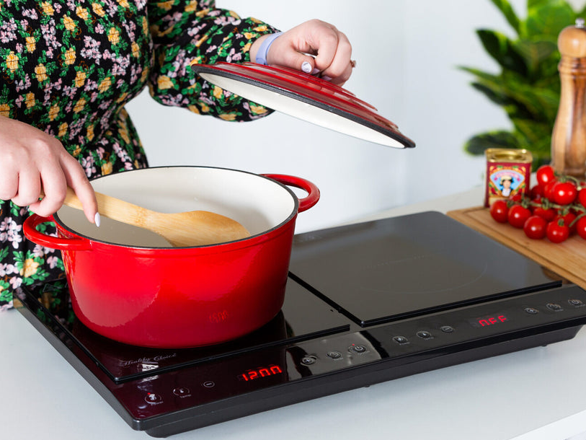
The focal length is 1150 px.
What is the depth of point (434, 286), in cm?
125.6
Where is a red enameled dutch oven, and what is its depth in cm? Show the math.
Pixel: (179, 277)
Opposite edges: (67, 279), (318, 199)
Apparent size = √((318 − 67)² + (279 − 199)²) = 263 px
Actual size ≈ 25.6 cm
Depth = focal length × actual size ÷ apparent size = 1150 × 25.6 ÷ 263 = 111.9 cm
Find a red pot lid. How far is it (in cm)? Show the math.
Pixel: (304, 99)
Opposite edges: (196, 64), (412, 142)
Apparent size = √((412 − 196)² + (142 − 64)²) = 230 px
Actual size ≈ 22.5 cm
Depth = focal length × actual size ÷ apparent size = 1150 × 22.5 ÷ 230 = 112.5 cm
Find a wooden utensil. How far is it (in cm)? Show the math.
Pixel: (169, 223)
Opposite edges: (65, 200), (248, 236)
Apparent size = √((248 − 65)² + (236 − 200)²) = 187 px
Actual size ≈ 19.3 cm
Depth = focal length × actual size ÷ apparent size = 1150 × 19.3 ÷ 187 = 118.7 cm
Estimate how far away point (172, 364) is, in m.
1.096
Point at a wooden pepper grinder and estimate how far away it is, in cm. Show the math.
Pixel: (573, 101)
Opposite edges: (569, 174), (579, 19)
Apparent size = √((579 − 569)² + (174 − 19)²) = 155 px
Actual size ≈ 23.4 cm
Depth = focal length × actual size ÷ apparent size = 1150 × 23.4 ÷ 155 = 173.6 cm
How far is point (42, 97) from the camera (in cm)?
136.7
